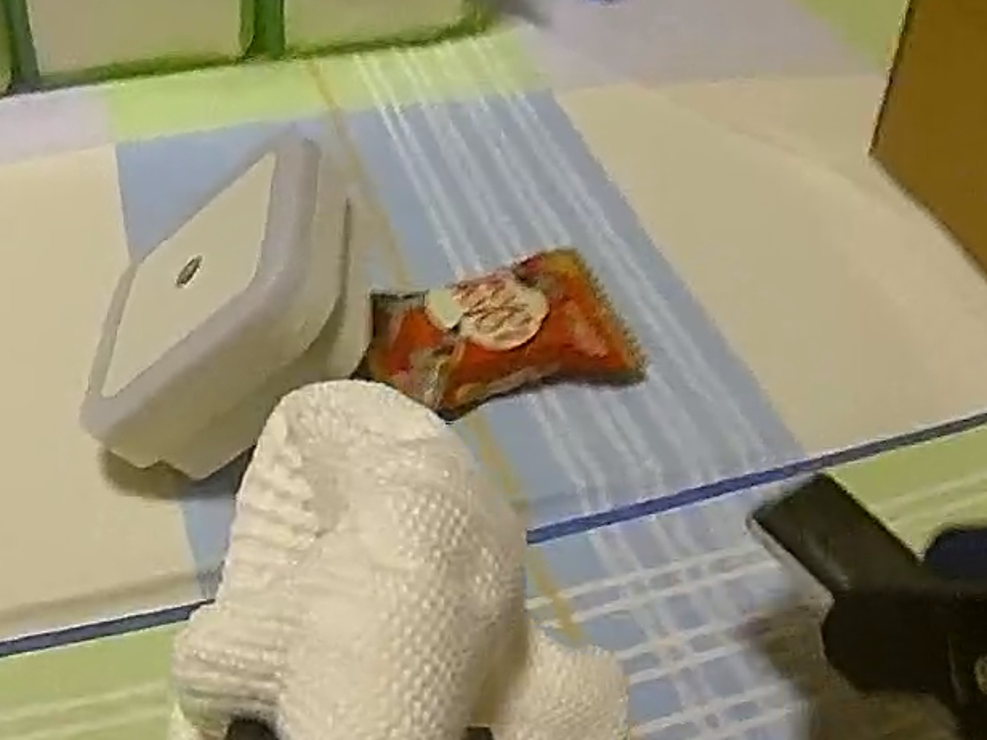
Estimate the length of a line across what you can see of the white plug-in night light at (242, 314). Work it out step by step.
True size ~ 7.6 cm
Edges: (94, 441), (366, 210)
Size in the image = sqrt((366 - 94)**2 + (441 - 210)**2) = 357 px
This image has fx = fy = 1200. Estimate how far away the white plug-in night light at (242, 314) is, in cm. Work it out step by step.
Depth = focal length * true size / size in the image = 1200 * 7.6 / 357 = 25.5 cm
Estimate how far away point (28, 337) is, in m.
0.294
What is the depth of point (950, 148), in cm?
33.6
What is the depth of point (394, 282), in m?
0.315
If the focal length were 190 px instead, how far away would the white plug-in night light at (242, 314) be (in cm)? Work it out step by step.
Depth = focal length * true size / size in the image = 190 * 7.6 / 357 = 4.0 cm
